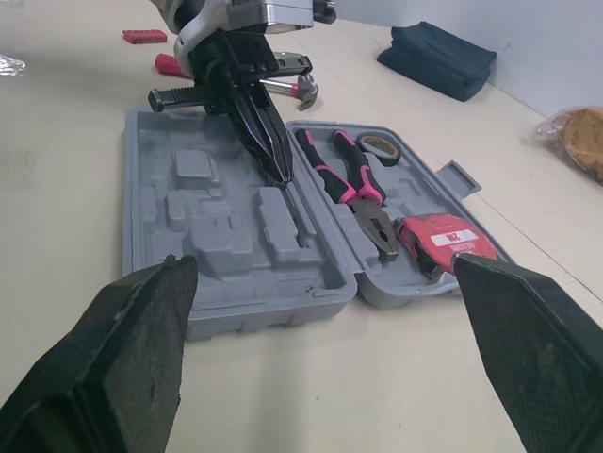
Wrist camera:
* **farther item, the spot at [320, 134] vs the black-handled screwdriver at [299, 214]:** The spot at [320, 134].
* **camera-to-spot at [468, 207] distance:** 35.0 cm.
* **closest to lens, the spot at [412, 240] or the spot at [383, 153]:** The spot at [412, 240].
* **measured depth of the spot at [513, 222]:** 34.9 cm.
* **viewer distance to the spot at [246, 332]:** 18.5 cm.
* **the black-handled screwdriver at [299, 214] ↔ the spot at [412, 240] distance:** 8.0 cm.
* **camera-to-spot at [350, 320] distance:** 20.7 cm.
